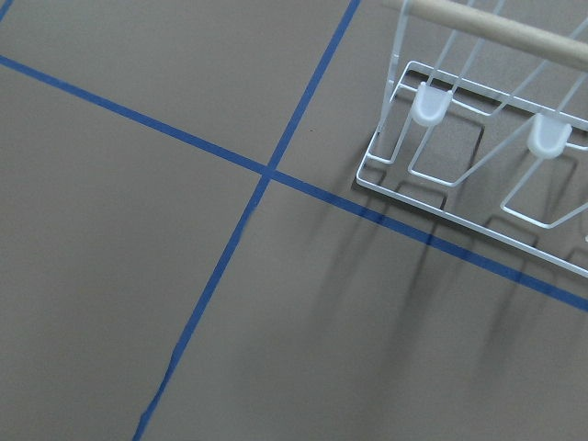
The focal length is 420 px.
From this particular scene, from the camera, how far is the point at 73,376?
40.6cm

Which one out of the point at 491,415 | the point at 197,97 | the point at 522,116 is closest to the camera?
the point at 491,415

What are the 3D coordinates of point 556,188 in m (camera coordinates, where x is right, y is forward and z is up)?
(0.235, 0.382, 0.027)

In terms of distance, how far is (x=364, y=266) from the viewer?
1.285ft

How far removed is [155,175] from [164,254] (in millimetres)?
84

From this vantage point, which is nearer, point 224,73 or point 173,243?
point 173,243

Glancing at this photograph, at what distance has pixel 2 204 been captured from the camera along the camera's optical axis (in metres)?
0.456

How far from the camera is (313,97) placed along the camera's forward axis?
0.434 metres

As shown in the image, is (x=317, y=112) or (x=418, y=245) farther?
(x=317, y=112)

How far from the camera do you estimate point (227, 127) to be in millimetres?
440

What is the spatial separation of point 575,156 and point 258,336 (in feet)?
1.092

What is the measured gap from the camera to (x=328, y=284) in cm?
39.3

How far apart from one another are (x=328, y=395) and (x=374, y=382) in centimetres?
4.2

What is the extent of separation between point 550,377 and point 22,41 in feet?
2.136

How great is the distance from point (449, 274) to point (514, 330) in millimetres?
69

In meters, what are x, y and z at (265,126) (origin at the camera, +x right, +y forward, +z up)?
(-0.030, 0.434, 0.095)

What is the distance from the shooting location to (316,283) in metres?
0.394

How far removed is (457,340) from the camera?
0.368 metres

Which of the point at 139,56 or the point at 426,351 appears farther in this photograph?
the point at 139,56

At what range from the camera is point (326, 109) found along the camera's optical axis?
42.9cm

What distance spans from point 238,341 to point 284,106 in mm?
237

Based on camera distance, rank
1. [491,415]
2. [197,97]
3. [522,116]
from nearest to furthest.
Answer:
[491,415], [522,116], [197,97]

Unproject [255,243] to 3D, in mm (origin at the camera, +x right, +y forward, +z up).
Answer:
(-38, 410, -24)
